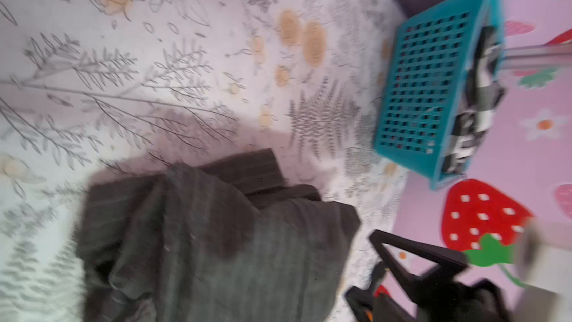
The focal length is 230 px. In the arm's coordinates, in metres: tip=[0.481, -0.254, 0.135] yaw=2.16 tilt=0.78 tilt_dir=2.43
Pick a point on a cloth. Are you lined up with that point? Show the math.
Cloth: pixel (239, 268)
Spot straight below the gripper: (197, 244)
Gap right in the image ≈ 0.021 m
Gap up in the image ≈ -0.020 m
Image right, in the arm's axes = (cos(yaw), sin(yaw)) = (cos(2.16), sin(2.16)) = (-0.556, 0.831)
Image up, in the arm's axes = (-sin(yaw), cos(yaw)) = (-0.831, -0.556)
Move = gap right × image right + gap up × image up = 0.021 × (-0.556, 0.831) + (-0.020) × (-0.831, -0.556) = (0.005, 0.029) m
New position = tip + move = (0.481, -0.254) + (0.005, 0.029) = (0.486, -0.225) m
Distance to move = √(0.005² + 0.029²) = 0.029 m
Lined up (within 0.02 m)? 0.029 ≥ 0.02, so no
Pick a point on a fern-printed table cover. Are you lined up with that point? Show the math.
Fern-printed table cover: pixel (122, 68)
Spot straight below the gripper: (197, 244)
Gap right in the image ≈ -0.012 m
Gap up in the image ≈ 0.093 m
Image right, in the arm's axes = (cos(yaw), sin(yaw)) = (cos(2.16), sin(2.16)) = (-0.556, 0.831)
Image up, in the arm's axes = (-sin(yaw), cos(yaw)) = (-0.831, -0.556)
Move = gap right × image right + gap up × image up = -0.012 × (-0.556, 0.831) + 0.093 × (-0.831, -0.556) = (-0.071, -0.062) m
New position = tip + move = (0.481, -0.254) + (-0.071, -0.062) = (0.410, -0.316) m
Distance to move = √((-0.071)² + (-0.062)²) = 0.094 m
Lined up (within 0.02 m)? 0.094 ≥ 0.02, so no
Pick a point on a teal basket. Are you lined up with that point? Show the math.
Teal basket: pixel (432, 60)
Spot straight below the gripper: (197, 244)
Gap right in the image ≈ 0.338 m
Gap up in the image ≈ 0.126 m
Image right, in the arm's axes = (cos(yaw), sin(yaw)) = (cos(2.16), sin(2.16)) = (-0.556, 0.831)
Image up, in the arm's axes = (-sin(yaw), cos(yaw)) = (-0.831, -0.556)
Move = gap right × image right + gap up × image up = 0.338 × (-0.556, 0.831) + 0.126 × (-0.831, -0.556) = (-0.293, 0.211) m
New position = tip + move = (0.481, -0.254) + (-0.293, 0.211) = (0.188, -0.043) m
Distance to move = √((-0.293)² + 0.211²) = 0.361 m
Lined up (within 0.02 m)? 0.361 ≥ 0.02, so no
